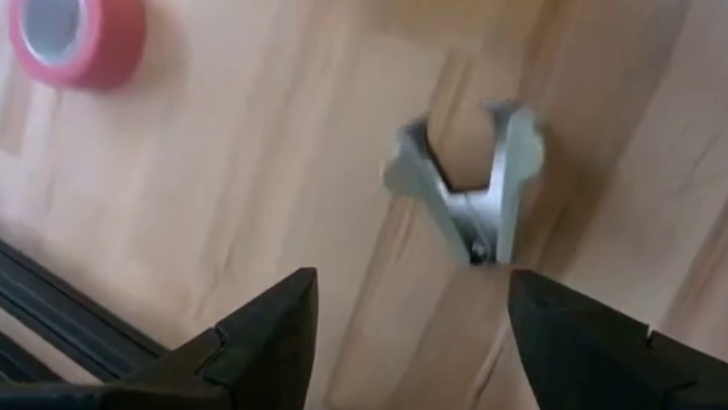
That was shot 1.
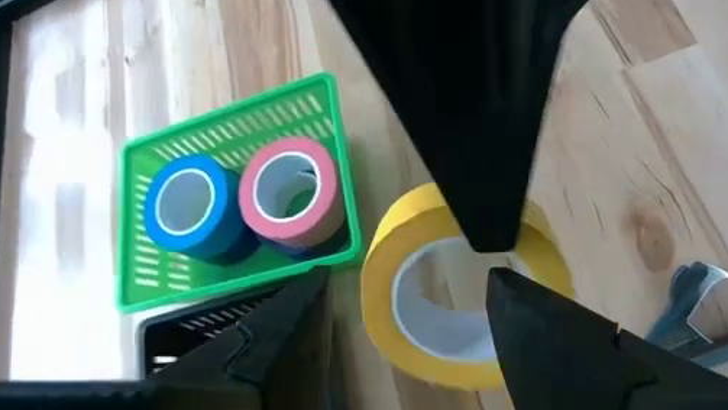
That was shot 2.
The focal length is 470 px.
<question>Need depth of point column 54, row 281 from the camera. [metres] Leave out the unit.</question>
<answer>0.367</answer>
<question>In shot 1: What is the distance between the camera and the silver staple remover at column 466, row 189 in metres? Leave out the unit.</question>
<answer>0.174</answer>
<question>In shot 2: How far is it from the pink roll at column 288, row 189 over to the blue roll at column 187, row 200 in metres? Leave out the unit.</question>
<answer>0.062</answer>
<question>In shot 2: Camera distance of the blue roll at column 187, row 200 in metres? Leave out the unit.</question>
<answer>0.288</answer>
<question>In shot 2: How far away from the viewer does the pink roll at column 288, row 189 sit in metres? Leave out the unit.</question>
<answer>0.299</answer>
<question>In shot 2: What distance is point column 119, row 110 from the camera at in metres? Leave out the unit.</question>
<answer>0.401</answer>
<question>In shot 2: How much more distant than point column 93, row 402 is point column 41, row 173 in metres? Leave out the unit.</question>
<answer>0.375</answer>
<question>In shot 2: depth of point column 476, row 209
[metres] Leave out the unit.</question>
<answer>0.117</answer>
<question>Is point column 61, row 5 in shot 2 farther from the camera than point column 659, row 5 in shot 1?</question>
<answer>Yes.</answer>
